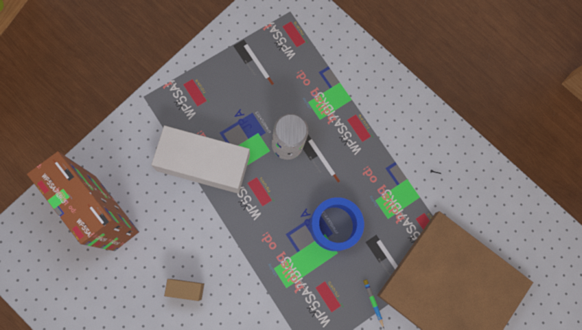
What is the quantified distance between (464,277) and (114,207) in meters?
0.70

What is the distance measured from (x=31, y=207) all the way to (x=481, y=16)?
1732 millimetres

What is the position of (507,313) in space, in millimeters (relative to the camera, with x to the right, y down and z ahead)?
(430, 294, 1099)

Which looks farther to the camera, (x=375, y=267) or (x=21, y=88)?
(x=21, y=88)

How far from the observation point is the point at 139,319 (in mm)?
1077

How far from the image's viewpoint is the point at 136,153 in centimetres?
114.3

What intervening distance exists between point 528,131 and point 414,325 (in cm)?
120.0

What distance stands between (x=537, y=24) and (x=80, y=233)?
1.90 metres

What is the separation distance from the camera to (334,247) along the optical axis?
1.08m

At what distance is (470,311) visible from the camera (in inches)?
43.10

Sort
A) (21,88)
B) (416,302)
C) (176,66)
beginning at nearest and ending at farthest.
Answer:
(416,302) → (176,66) → (21,88)

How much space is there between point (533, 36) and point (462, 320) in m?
1.42

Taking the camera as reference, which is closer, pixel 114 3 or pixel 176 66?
pixel 176 66

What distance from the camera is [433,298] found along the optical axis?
3.592ft

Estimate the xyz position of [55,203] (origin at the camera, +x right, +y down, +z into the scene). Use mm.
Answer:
(-377, 62, 888)

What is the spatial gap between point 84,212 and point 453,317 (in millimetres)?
717

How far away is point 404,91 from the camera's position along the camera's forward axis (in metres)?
1.21

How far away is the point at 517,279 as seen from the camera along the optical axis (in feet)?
3.65

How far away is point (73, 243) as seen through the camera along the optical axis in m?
1.10

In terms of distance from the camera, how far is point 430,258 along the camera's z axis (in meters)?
1.11

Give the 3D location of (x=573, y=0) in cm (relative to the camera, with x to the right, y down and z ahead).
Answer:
(110.1, -64.1, 215.7)

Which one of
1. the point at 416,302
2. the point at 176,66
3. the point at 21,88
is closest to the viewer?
the point at 416,302
